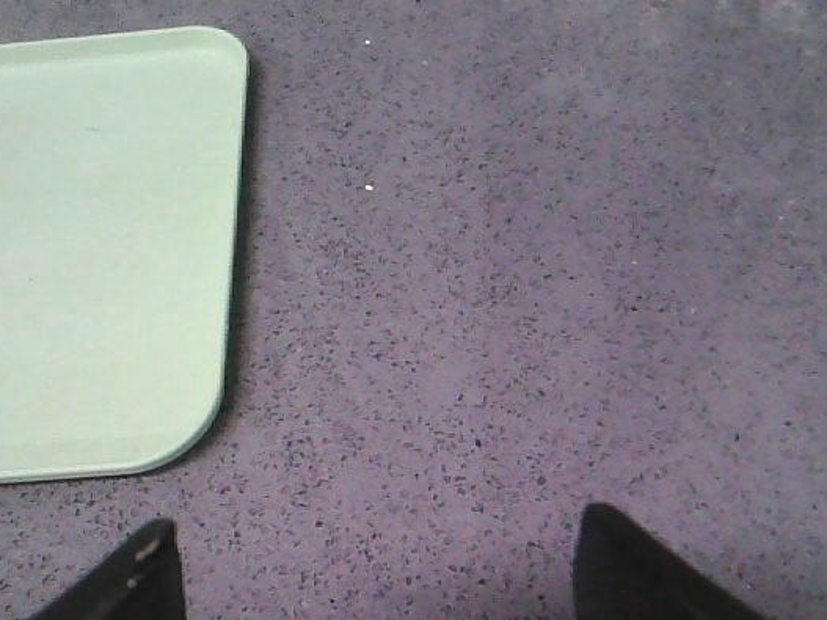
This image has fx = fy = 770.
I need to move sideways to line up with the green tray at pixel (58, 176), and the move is 16.4 cm left.
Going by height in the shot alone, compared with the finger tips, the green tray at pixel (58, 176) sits higher.
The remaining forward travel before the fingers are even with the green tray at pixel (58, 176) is 30.1 cm.
